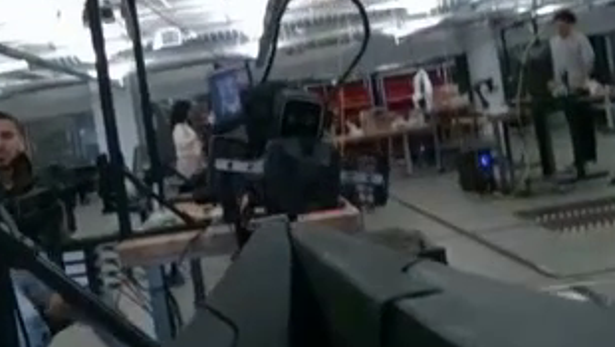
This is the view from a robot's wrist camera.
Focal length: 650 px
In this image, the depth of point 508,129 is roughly 5.5m.
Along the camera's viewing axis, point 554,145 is 5.5m out.
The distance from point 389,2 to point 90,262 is 3.9m.
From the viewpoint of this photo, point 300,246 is 0.1m away.
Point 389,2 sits 5.3m from the camera.
